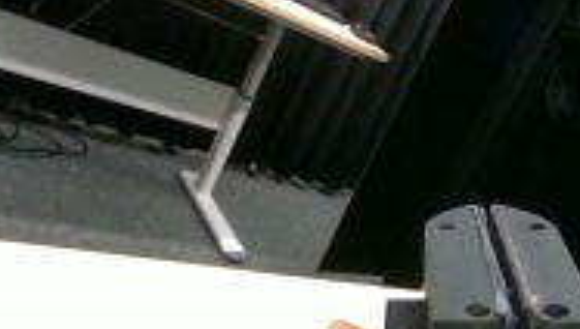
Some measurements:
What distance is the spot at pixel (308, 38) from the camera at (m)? 2.467
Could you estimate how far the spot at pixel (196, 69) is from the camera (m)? 2.284
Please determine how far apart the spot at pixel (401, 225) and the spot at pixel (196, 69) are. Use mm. 893
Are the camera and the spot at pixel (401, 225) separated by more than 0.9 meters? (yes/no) Yes
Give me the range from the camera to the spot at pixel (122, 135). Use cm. 246.1
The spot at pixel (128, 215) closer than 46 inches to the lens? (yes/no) No
